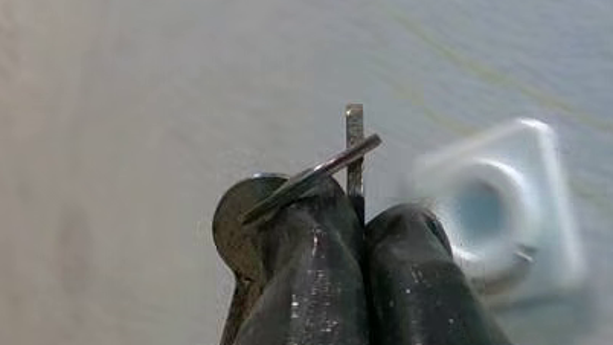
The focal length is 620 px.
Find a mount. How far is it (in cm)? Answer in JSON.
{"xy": [497, 211], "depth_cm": 14.4}
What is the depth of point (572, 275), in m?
0.135
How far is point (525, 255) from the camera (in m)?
0.140
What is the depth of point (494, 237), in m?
0.145
